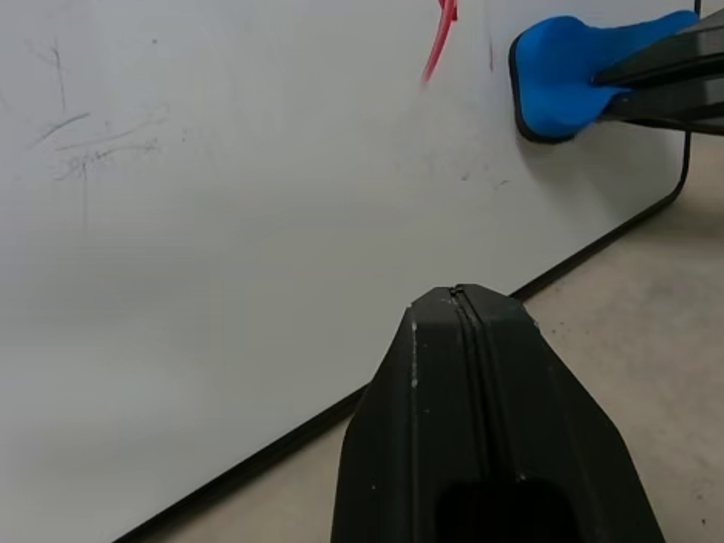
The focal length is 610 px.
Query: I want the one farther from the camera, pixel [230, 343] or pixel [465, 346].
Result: pixel [230, 343]
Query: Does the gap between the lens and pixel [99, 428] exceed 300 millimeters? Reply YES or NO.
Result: NO
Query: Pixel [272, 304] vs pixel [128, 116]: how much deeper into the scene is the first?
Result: approximately 26 millimeters
